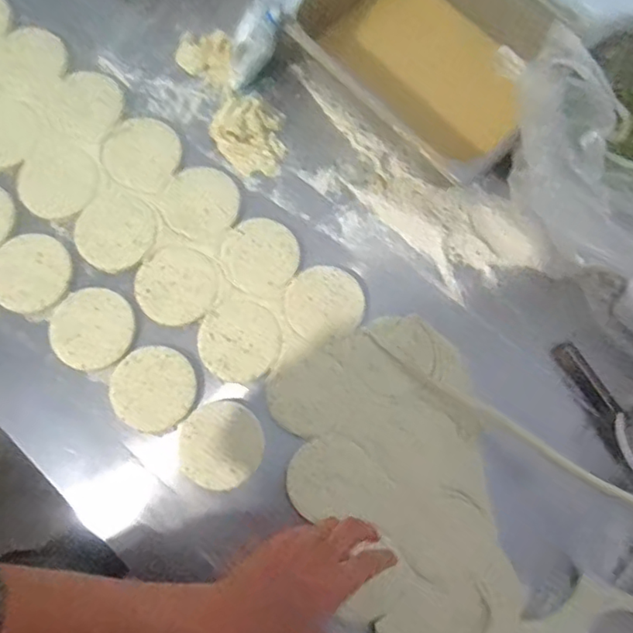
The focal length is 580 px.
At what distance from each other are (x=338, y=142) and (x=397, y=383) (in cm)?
32.4

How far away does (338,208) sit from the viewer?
0.755 meters

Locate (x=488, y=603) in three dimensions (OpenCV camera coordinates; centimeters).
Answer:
(19.2, 32.0, 63.2)

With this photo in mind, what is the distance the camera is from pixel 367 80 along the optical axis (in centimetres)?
91.1

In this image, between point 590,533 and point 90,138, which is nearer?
point 590,533

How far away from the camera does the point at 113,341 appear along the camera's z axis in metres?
0.697

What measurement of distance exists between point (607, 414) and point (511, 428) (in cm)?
10.9

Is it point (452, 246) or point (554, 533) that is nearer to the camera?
point (554, 533)

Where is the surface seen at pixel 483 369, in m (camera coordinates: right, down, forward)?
(0.211, 0.066, 0.723)

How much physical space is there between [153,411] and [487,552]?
0.420m

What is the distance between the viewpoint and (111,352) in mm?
695

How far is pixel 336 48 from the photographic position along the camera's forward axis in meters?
0.867

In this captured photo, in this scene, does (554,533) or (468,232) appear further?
(468,232)

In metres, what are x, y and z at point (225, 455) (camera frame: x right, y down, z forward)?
(-0.109, 0.166, 0.687)

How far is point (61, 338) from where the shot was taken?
69.9cm

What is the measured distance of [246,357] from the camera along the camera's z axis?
2.271ft

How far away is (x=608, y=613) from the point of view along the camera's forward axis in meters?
0.628

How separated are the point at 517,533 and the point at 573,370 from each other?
20.4 centimetres

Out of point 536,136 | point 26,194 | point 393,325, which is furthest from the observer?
point 26,194

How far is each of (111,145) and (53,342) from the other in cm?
26.5

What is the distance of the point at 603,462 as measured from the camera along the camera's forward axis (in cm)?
65.0

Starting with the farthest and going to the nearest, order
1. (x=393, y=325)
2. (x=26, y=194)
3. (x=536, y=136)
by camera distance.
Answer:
(x=26, y=194) → (x=393, y=325) → (x=536, y=136)

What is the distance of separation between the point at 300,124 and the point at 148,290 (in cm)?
29.4
